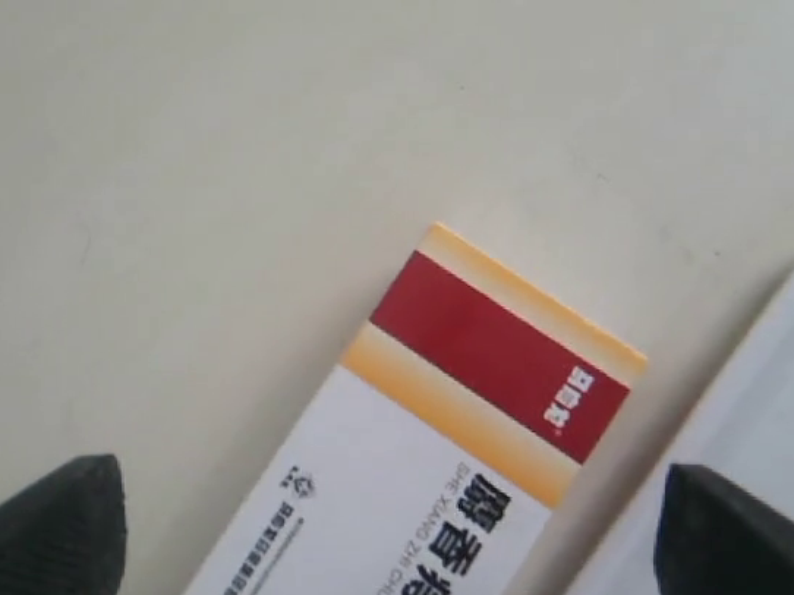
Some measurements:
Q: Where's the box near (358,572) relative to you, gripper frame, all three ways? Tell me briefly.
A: It's 0.9 cm left, 3.7 cm down and 3.0 cm forward.
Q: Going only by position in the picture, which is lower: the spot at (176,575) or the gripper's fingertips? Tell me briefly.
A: In the picture, the spot at (176,575) appears lower than the gripper's fingertips.
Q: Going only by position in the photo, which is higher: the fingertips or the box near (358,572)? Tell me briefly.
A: In the photo, the fingertips appear higher than the box near (358,572).
